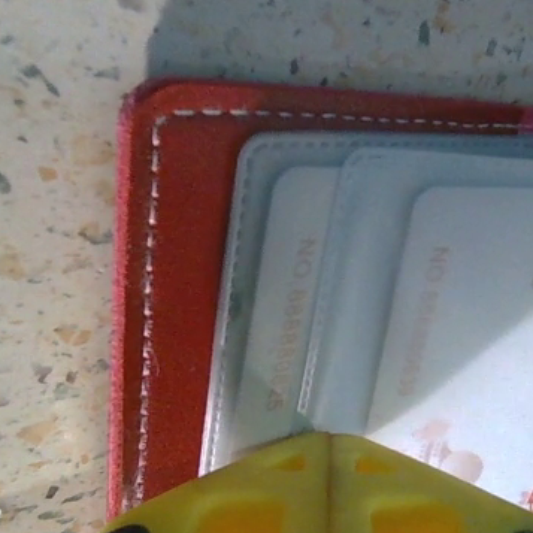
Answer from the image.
If something struck the dark red wallet located at (x=179, y=284) on its left as seen in the photo, would the dark red wallet located at (x=179, y=284) move toward the middle or the edge of the frame? the middle
Listing them left to right as the camera sees them, which should I name first, the pale pink card located at (x=515, y=329) or the dark red wallet located at (x=179, y=284)? the dark red wallet
